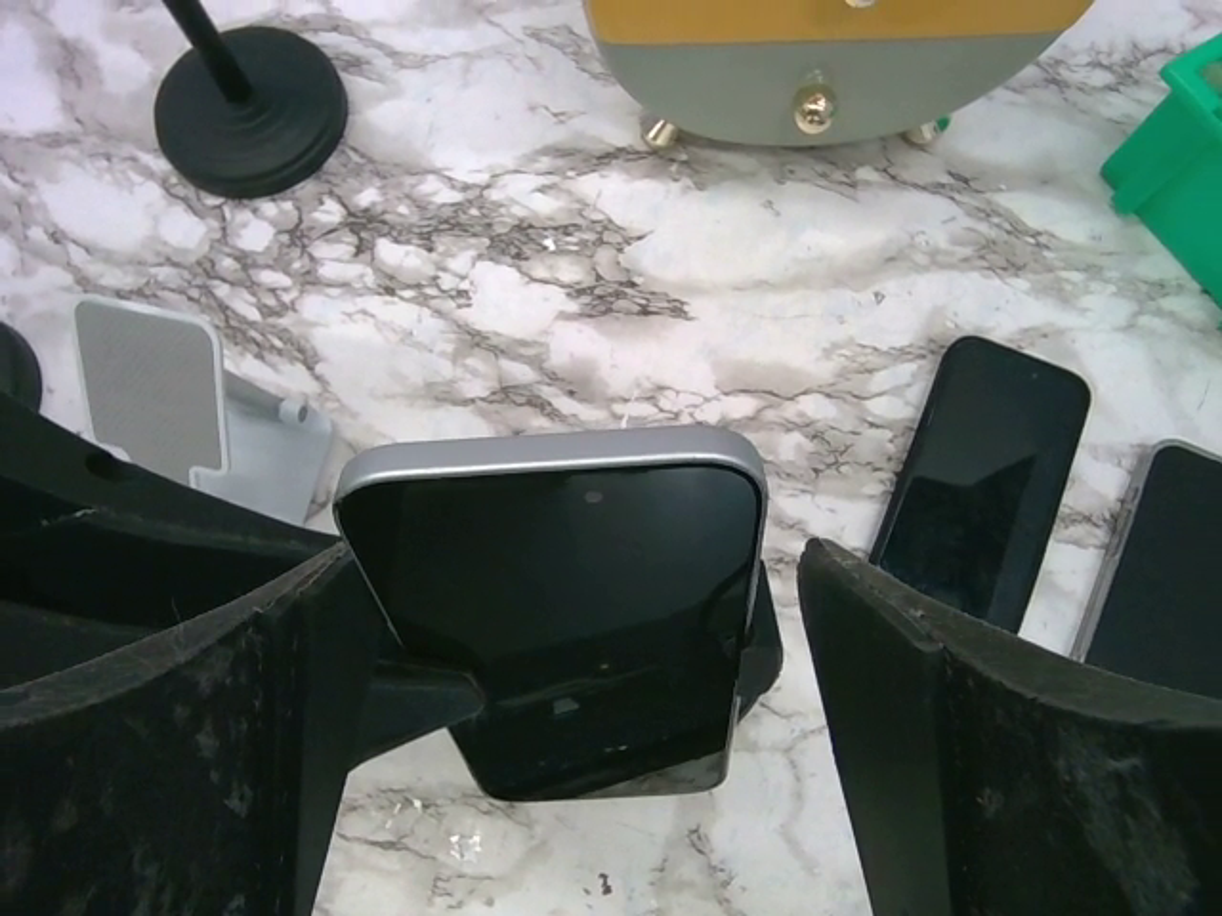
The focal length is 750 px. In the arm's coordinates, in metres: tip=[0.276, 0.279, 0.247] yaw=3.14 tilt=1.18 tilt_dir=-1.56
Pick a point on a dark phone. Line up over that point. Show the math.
Dark phone: pixel (1156, 602)
Where the gripper would land: (587, 561)
Error right in the picture ≈ 0.257 m
Error up in the picture ≈ 0.013 m (as if seen from straight overhead; perspective puts the point's pixel below the landing spot)
Picture right, in the arm's axes = (cos(yaw), sin(yaw)) = (cos(3.14), sin(3.14)) = (-1.000, 0.002)
Picture up, in the arm's axes = (-sin(yaw), cos(yaw)) = (-0.002, -1.000)
Move = error right × picture right + error up × picture up = 0.257 × (-1.000, 0.002) + 0.013 × (-0.002, -1.000) = (-0.257, -0.012) m
Target = tip + move = (0.276, 0.279) + (-0.257, -0.012) = (0.019, 0.267) m
Distance to move = √((-0.257)² + (-0.012)²) = 0.257 m
Lined up before moving (within 0.02 m)? 0.257 ≥ 0.02, so no
